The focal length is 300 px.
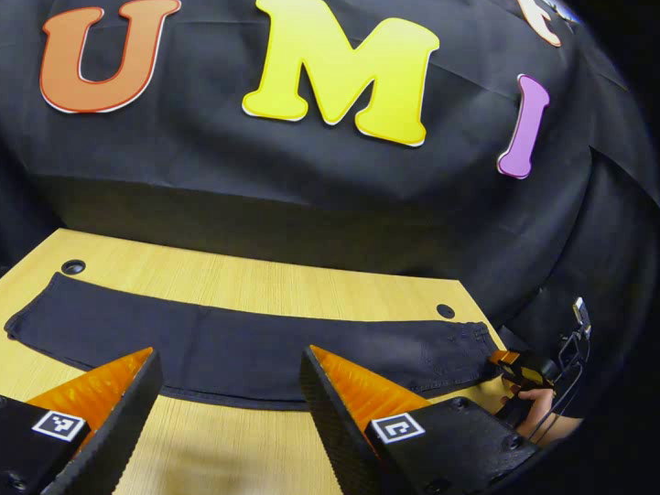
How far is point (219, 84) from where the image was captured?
0.389 meters

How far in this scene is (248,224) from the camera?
56.0cm

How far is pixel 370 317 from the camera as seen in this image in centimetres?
56.6

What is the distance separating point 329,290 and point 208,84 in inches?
19.96

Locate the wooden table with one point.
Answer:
(215, 489)

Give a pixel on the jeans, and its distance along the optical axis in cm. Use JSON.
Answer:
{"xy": [243, 351], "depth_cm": 38.9}

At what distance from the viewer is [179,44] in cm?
32.9

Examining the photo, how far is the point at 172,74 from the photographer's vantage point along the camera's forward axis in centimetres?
35.7

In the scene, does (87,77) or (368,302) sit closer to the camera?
(87,77)

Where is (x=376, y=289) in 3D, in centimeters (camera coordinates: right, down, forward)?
(11.1, 10.8, 66.6)

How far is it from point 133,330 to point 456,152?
26.65 inches

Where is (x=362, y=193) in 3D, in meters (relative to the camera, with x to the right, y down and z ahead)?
(0.065, -0.115, 0.554)

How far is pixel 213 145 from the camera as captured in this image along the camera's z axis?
0.445 m

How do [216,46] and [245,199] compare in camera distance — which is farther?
[245,199]

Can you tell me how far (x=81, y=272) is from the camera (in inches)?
15.98

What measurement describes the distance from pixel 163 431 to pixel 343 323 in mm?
361

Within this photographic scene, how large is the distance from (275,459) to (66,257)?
1.881 ft

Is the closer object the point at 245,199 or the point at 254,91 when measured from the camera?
the point at 254,91

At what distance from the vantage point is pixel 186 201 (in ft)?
1.629
